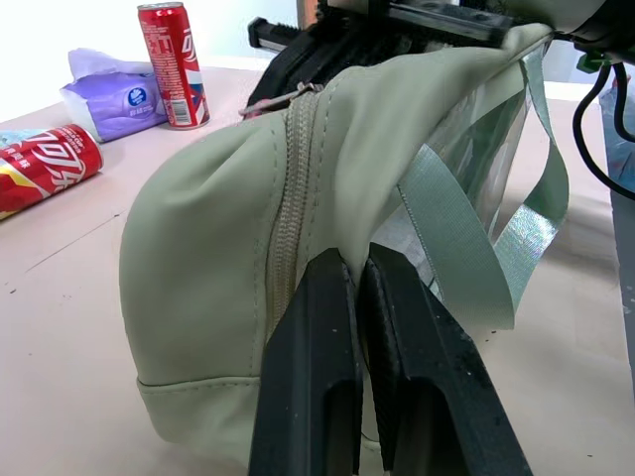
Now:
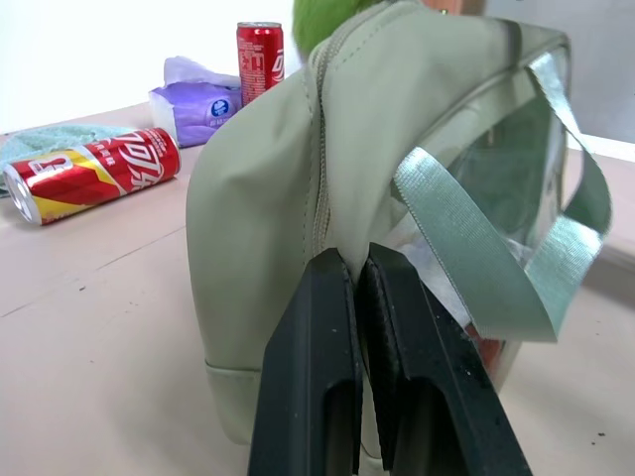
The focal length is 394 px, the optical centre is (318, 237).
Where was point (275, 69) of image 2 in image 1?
[185, 50]
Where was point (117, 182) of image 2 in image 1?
[37, 184]
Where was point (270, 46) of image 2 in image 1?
[175, 26]
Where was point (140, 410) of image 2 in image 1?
[84, 388]
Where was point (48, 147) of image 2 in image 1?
out of view
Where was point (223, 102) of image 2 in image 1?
[140, 90]
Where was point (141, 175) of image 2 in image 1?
[61, 173]
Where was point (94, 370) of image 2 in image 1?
[35, 362]
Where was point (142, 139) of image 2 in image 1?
[55, 137]
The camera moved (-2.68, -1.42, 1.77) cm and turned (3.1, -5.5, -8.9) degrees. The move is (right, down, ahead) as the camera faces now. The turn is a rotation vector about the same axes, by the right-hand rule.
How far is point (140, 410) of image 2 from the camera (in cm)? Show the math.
In image 1: (84, 388)
Lens distortion: small
With the camera's turn undone = (84, 388) rotated by (-3.1, 5.5, 8.9) degrees = (108, 370)
Disparity in y = 370 - 410 = -40 px
Pixels from centre = 370 - 237 = 133 px
Depth = (focal length · move down - pixels from centre · move ahead) / disparity = (394 · (-1.42) - 133 · 1.77) / (-40) = (-559.48 - 235.41) / (-40) = -794.89 / (-40) = 19.9 cm
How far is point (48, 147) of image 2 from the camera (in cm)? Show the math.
In image 1: out of view, so can't triangulate
Depth by eye ≈ 42.0 cm
